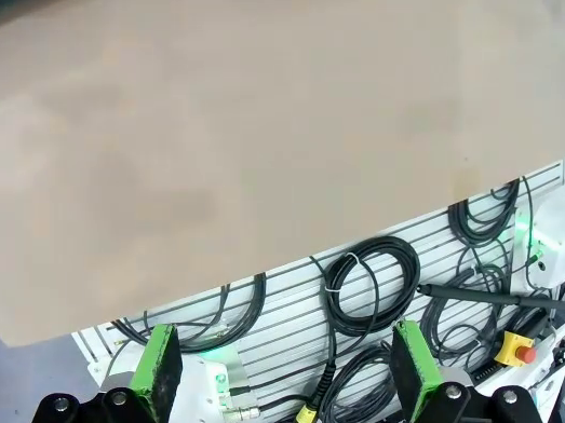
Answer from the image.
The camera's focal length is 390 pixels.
Is the surface at (433, 169) less than 9 inches out from the lens? no
Let me know the depth of the surface at (29, 283). About 13.6 inches from the camera.
what is distance between the surface at (29, 283) and the surface at (480, 3) About 23.7 inches, straight-line.
What's the distance to the surface at (480, 3) from the camera position? About 15.1 inches from the camera.
